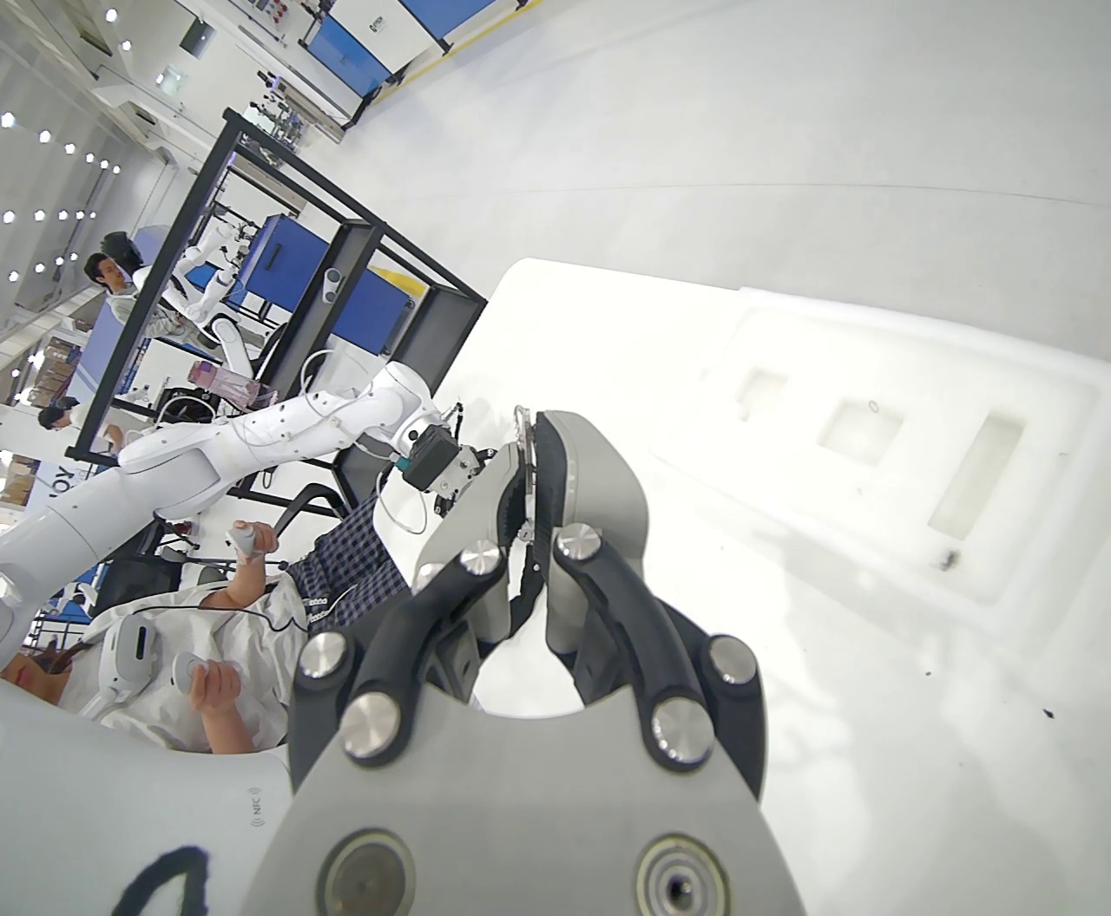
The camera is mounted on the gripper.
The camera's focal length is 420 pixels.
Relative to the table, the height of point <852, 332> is 1.4 inches.
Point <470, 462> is 3.7 inches above the table.
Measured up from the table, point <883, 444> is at 1.1 inches.
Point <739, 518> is 0.0 inches above the table.
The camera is 17.1 inches above the table.
